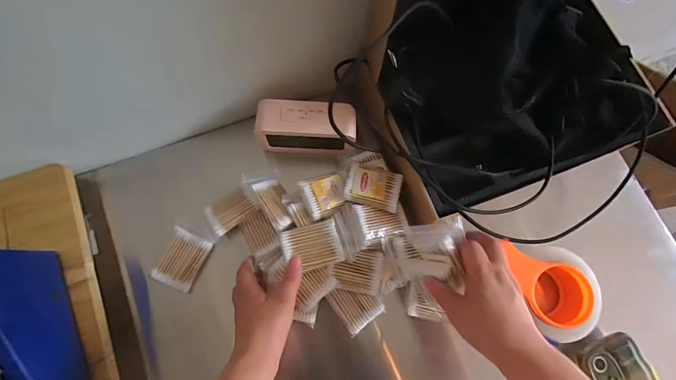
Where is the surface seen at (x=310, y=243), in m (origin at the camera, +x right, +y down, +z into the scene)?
(-0.035, 0.068, 0.432)

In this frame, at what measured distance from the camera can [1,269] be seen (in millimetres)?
353

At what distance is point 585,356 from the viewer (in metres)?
0.435

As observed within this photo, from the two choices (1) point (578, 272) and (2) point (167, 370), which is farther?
(2) point (167, 370)

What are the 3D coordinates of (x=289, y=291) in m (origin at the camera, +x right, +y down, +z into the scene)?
(-0.052, 0.109, 0.368)

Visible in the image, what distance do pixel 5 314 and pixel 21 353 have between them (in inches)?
1.66

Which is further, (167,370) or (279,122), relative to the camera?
(167,370)

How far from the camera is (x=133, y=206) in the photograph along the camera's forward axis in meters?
0.527

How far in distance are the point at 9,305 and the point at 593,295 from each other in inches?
25.71

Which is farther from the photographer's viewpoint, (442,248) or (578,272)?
(578,272)

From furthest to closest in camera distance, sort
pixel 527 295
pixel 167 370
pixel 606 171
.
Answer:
pixel 167 370 > pixel 606 171 > pixel 527 295

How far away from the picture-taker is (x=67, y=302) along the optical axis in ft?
1.326

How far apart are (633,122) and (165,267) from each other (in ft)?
2.120

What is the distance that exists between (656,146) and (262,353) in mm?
934

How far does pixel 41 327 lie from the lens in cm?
36.4

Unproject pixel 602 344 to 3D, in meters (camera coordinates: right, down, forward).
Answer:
(0.338, 0.198, 0.436)

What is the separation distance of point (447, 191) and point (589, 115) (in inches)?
7.97

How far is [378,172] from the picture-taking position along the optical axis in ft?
1.521

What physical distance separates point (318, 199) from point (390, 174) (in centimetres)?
10.4

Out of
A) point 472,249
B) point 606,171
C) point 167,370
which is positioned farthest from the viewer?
point 167,370

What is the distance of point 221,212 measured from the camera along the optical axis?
46.8 cm

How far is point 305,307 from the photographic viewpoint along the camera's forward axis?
41.8 cm

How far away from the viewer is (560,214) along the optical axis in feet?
1.979
